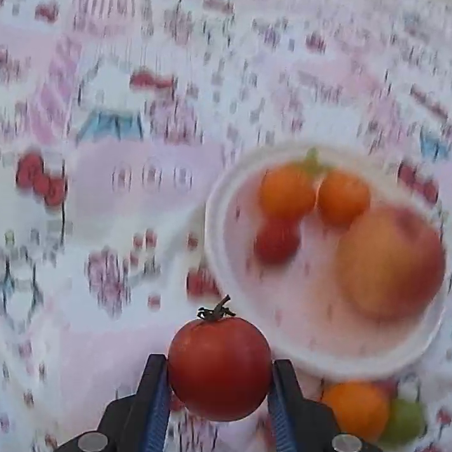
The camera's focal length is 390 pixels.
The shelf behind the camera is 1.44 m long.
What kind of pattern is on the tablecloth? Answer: Pink and white cartoon print
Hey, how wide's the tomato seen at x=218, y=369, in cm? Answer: 3.2 centimeters
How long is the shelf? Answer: The shelf is 1.44 m long.
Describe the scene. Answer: A gripper reaches in from the bottom of the view over a table covered with a colourful printed cloth. A pale round plate on the right carries several pieces of red and orange produce. More items lie on the cloth just below the plate.
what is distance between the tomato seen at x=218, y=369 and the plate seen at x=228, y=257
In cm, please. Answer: 16.2 centimeters
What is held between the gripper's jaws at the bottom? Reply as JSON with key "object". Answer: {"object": "tomato"}
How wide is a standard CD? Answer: A standard CD is 12 cm in diameter.
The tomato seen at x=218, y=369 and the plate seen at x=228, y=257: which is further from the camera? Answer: The plate
